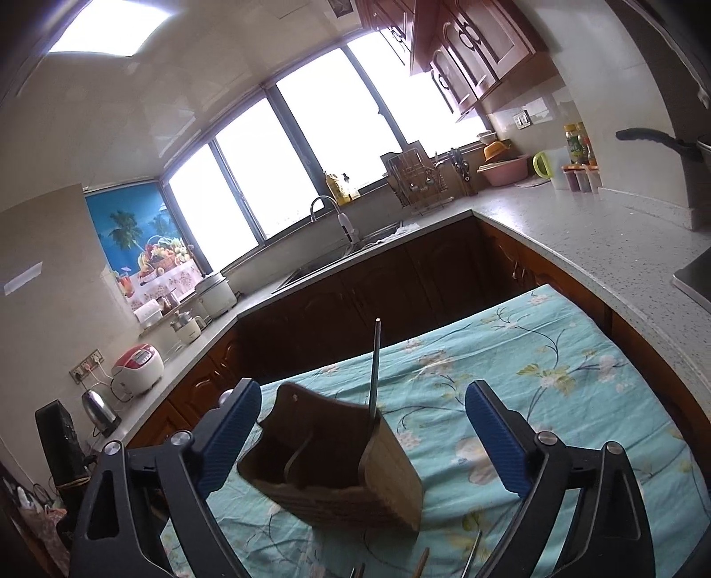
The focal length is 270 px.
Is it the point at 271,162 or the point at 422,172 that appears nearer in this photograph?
the point at 422,172

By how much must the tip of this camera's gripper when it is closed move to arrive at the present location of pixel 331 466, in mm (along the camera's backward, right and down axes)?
(-74, -27, 101)

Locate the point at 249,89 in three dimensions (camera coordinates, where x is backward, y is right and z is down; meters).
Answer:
(-1.391, -0.809, -1.551)

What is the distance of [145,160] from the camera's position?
140.5 centimetres

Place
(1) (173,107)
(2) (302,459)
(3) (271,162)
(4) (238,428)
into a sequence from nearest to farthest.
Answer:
(4) (238,428)
(2) (302,459)
(1) (173,107)
(3) (271,162)

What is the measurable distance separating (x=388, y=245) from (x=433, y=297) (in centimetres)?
30.8

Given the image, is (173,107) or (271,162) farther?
(271,162)

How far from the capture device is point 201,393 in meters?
1.06

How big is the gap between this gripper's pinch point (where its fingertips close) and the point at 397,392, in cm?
28.2

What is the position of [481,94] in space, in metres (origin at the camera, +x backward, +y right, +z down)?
(-0.783, 0.486, -0.845)

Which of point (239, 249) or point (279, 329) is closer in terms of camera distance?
point (279, 329)

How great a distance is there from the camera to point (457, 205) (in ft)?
4.00

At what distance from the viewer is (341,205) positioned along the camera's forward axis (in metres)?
1.60

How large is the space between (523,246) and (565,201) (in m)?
0.24

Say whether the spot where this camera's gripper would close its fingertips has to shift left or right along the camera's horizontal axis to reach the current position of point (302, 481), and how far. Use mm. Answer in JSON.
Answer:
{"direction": "left", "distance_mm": 48}

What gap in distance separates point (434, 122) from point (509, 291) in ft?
3.98

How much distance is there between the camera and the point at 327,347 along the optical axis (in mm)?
1427

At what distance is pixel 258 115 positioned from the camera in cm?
153.1

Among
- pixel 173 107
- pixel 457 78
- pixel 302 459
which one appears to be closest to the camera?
pixel 302 459

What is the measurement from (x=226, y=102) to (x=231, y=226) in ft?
3.31

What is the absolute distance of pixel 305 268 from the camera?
169.5 cm

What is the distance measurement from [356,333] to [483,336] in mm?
984

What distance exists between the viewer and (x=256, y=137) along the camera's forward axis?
1.61 meters

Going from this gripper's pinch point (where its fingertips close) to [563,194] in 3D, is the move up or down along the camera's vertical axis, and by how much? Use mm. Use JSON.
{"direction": "up", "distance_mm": 403}

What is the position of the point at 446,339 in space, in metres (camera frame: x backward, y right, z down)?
(-0.446, 0.144, 0.058)

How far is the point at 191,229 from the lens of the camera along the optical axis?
6.494 ft

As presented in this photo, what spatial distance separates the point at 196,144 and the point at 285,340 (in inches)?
69.24
